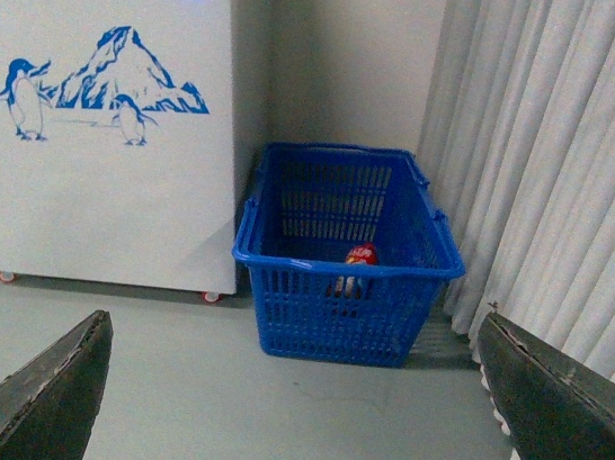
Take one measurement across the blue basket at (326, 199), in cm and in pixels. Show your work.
Physical span ≈ 33.4 cm
Edge pixels: (236, 242), (464, 265)
Span in pixels = sqrt((464 - 236)^2 + (265 - 242)^2) = 229 px
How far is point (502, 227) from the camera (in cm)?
73.4
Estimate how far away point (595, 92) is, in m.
0.51
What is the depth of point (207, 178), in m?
0.74
